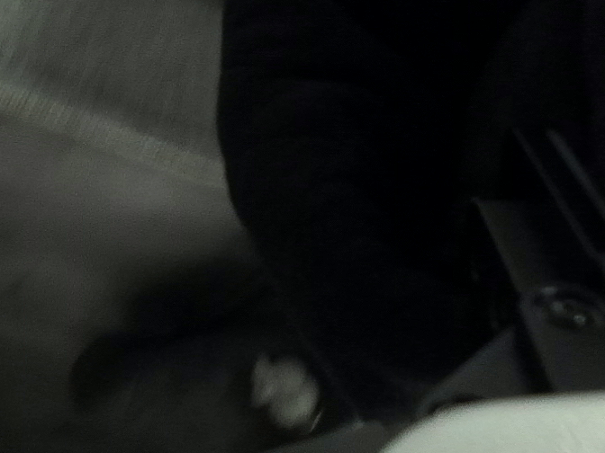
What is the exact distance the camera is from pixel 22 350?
524 millimetres

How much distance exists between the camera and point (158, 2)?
1.077ft

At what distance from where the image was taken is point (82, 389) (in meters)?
0.53

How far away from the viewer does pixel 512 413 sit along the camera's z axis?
3.20 inches

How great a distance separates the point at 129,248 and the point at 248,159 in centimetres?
35.3

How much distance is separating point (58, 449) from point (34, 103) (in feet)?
0.90

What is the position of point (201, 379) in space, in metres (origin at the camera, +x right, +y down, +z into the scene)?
(-0.057, 0.084, 0.526)

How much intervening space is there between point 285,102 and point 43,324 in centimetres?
39.9

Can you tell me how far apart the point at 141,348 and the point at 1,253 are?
10.4 cm

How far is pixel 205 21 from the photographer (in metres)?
0.34

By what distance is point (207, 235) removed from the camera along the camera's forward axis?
0.52 metres

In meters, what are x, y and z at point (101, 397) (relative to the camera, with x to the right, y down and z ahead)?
(-0.112, 0.095, 0.524)

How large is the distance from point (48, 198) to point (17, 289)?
7.5cm

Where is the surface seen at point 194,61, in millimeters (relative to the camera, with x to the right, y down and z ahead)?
(-37, -57, 321)

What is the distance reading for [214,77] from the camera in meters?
0.33

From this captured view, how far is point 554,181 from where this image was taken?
0.457ft

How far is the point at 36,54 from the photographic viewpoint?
27.2 centimetres
